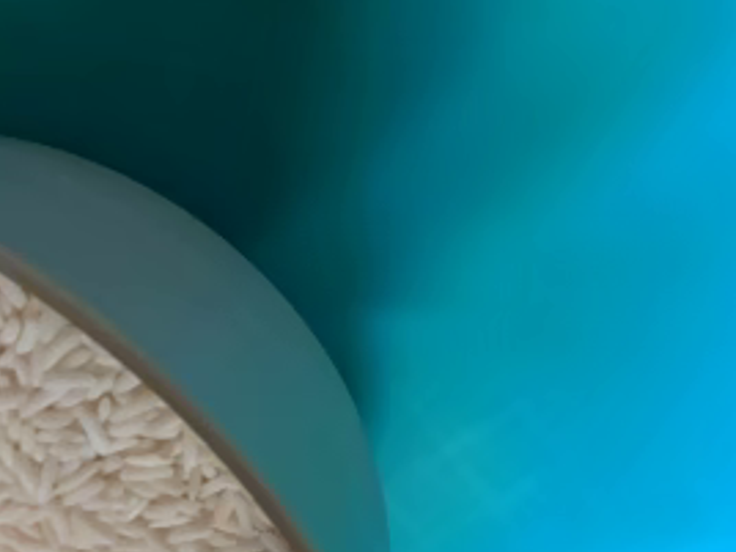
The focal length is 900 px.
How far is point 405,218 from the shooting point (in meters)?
0.118

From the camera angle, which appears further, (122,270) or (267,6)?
(267,6)

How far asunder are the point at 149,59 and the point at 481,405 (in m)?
0.065

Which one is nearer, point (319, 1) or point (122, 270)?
point (122, 270)

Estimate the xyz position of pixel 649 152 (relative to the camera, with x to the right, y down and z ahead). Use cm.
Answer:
(3.6, -1.6, 11.4)

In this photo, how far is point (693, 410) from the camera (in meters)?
0.129

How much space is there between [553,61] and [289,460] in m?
0.060

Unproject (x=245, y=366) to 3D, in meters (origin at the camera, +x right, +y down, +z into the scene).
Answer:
(-0.012, 0.009, 0.085)

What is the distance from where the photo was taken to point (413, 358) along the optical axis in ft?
0.417

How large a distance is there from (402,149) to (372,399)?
38 mm

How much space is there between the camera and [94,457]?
105 millimetres

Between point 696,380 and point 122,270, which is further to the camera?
point 696,380

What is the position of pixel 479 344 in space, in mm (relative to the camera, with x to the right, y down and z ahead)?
(16, 10, 126)

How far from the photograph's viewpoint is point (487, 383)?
0.128 m

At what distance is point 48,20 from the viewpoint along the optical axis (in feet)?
0.359

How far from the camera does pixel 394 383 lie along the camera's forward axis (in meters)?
0.129

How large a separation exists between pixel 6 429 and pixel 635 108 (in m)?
0.085

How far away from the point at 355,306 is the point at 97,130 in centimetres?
4.0

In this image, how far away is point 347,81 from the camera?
111 mm

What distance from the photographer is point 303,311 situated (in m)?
0.124
